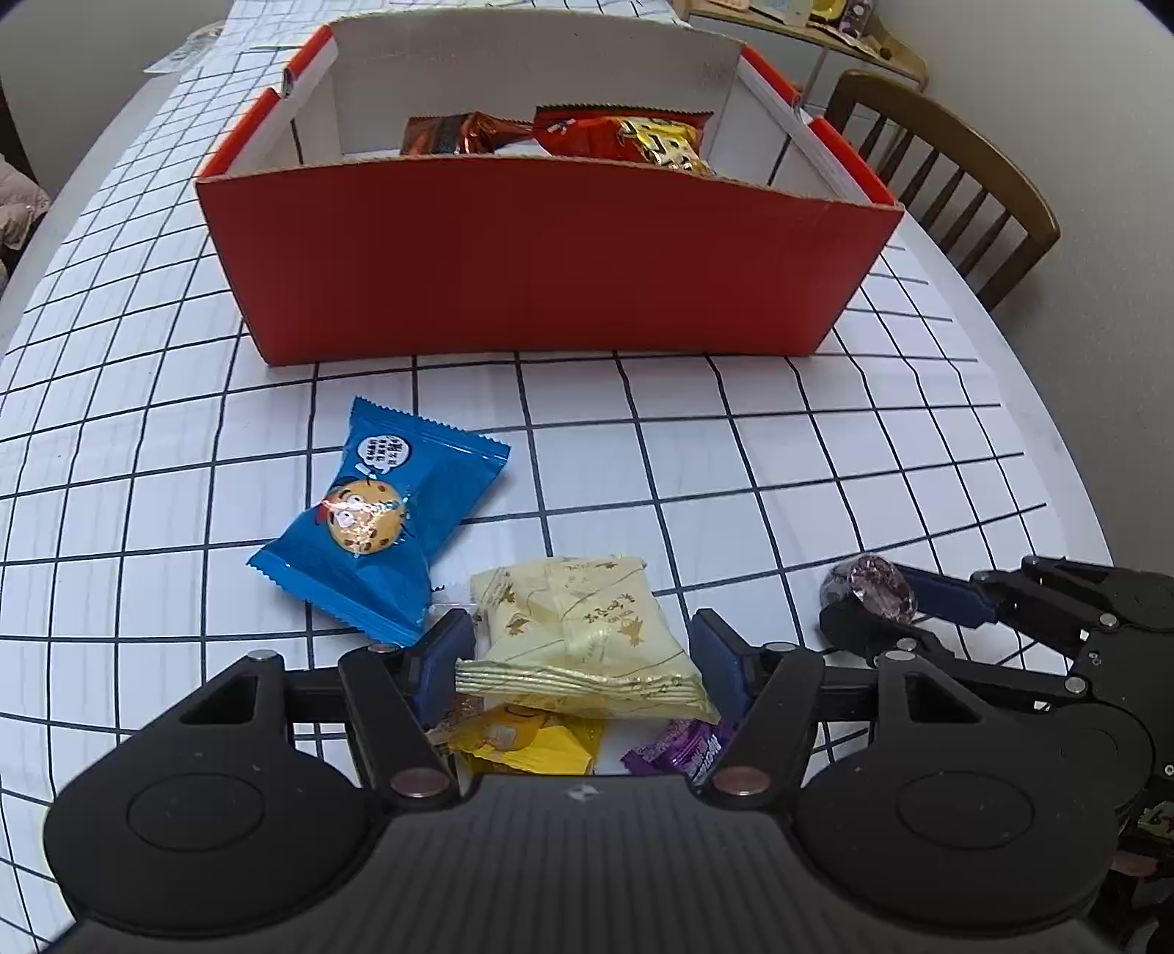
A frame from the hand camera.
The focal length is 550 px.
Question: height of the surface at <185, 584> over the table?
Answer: 0 mm

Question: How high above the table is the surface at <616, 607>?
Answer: 50 mm

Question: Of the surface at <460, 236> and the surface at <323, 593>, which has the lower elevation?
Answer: The surface at <323, 593>

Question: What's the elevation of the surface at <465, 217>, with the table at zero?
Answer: 82 mm

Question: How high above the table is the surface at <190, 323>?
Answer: 0 mm

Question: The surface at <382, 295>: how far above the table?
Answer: 42 mm

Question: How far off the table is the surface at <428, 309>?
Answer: 32 mm

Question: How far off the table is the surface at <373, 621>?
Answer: 25 mm

